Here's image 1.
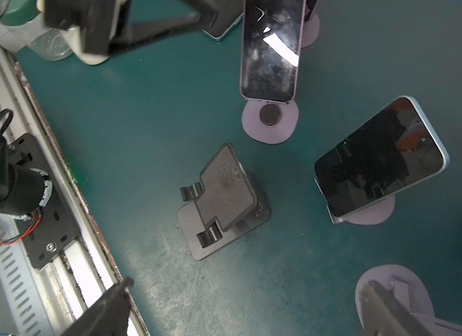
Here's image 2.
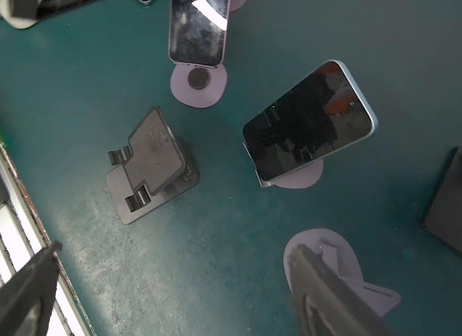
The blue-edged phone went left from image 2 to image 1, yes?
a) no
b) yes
a)
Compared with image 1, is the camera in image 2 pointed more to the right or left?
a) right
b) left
a)
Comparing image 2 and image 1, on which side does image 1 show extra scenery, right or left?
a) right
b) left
b)
